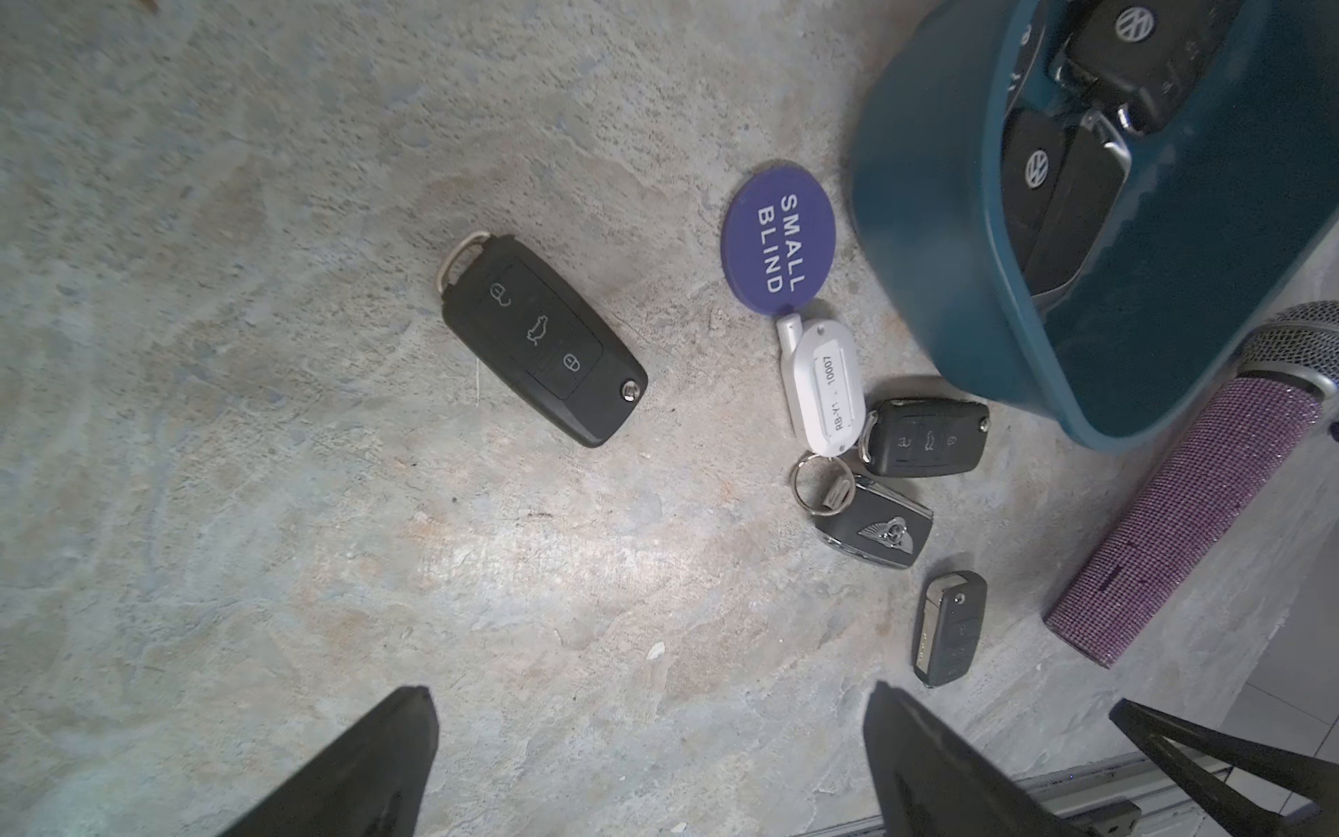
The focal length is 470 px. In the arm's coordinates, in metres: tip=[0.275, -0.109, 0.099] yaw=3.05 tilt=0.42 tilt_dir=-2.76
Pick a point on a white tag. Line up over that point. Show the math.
White tag: pixel (827, 387)
Where the gripper would land: (566, 518)
Error right in the image ≈ 0.101 m
Error up in the image ≈ 0.041 m
Image right, in the arm's axes = (cos(yaw), sin(yaw)) = (cos(3.05), sin(3.05)) = (-0.996, 0.091)
Image up, in the arm's axes = (-sin(yaw), cos(yaw)) = (-0.091, -0.996)
Move = error right · image right + error up · image up = 0.101 · (-0.996, 0.091) + 0.041 · (-0.091, -0.996) = (-0.104, -0.032) m
Target = tip + move = (0.275, -0.109) + (-0.104, -0.032) = (0.171, -0.141) m
Length of the move = √((-0.104)² + (-0.032)²) = 0.109 m
Lined up before moving (within 0.02 m)? 0.109 ≥ 0.02, so no
